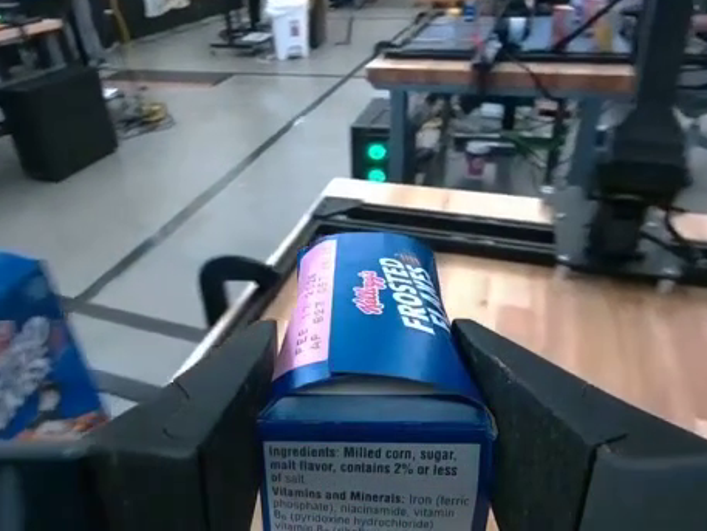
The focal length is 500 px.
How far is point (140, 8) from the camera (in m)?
5.667
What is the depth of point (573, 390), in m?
0.072
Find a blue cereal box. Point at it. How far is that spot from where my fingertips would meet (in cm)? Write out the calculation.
Where the fingertips would meet: at (371, 344), depth ≈ 11.0 cm
Blue cereal box: at (378, 431), depth ≈ 8.1 cm
Forward = object depth − fingertip depth = 8.1 − 11.0 = -2.9 cm
Right of the fingertips ≈ -0.1 cm
Down from the fingertips ≈ 0.9 cm
Total distance = √(forward² + right² + down²) = √((-2.9)² + (-0.1)² + 0.9²) = 3.0 cm
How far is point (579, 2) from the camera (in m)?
1.712
